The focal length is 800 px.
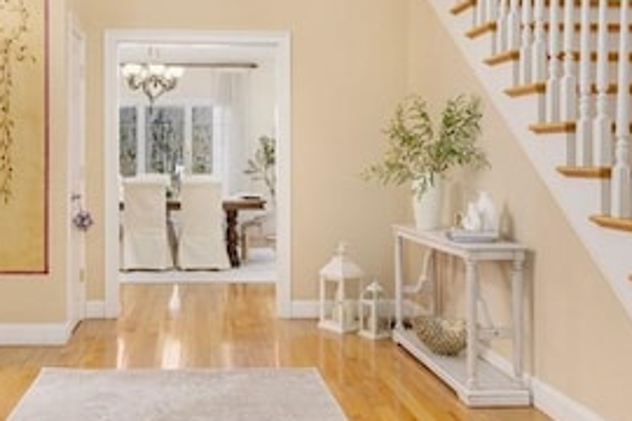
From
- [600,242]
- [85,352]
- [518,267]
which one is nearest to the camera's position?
[600,242]

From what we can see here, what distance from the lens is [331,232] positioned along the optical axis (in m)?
6.02

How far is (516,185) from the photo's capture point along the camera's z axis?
13.4 ft

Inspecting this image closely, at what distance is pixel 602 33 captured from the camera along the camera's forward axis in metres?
3.15

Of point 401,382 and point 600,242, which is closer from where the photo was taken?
point 600,242

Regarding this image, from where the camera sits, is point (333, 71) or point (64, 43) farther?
point (333, 71)

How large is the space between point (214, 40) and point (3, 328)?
8.37 feet

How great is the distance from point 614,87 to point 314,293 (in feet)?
9.85

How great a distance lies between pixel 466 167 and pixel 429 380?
1.23 meters

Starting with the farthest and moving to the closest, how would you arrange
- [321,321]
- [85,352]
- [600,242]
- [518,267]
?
[321,321], [85,352], [518,267], [600,242]

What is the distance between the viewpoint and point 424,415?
370 centimetres

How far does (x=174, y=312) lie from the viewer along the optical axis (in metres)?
5.93

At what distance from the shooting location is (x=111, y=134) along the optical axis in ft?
18.7

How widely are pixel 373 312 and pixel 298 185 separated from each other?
117 cm

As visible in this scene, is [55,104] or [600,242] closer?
[600,242]

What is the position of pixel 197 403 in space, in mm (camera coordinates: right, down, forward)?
(-559, 895, 3745)

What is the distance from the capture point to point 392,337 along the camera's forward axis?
17.5ft

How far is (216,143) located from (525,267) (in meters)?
8.50

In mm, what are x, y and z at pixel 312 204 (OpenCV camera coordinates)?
(-41, -49, 5969)

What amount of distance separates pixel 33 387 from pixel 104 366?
0.53 metres

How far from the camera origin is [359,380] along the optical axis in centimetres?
427

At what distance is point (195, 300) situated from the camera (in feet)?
21.1

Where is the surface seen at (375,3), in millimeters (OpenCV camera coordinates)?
(432, -1547, 5964)
